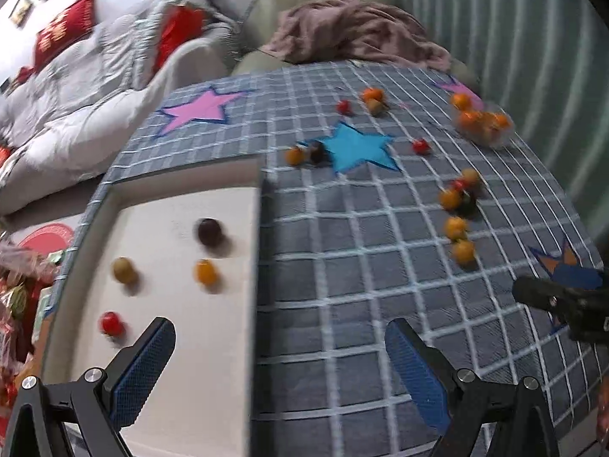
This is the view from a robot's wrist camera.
Prompt: Told to pick the object farther right in the photo, which should the robot choose: the red fruit at (110,322) or the dark fruit at (209,231)?
Response: the dark fruit

Prompt: After mirroring the image left-to-right, which would appear higher, the red fruit at (110,322) or the dark fruit at (209,231)?
Response: the dark fruit

Prompt: Someone faces the lens and wants the red fruit at (110,322). Starting from the orange fruit at (205,272), which way should they reach, their left or right?
Response: right

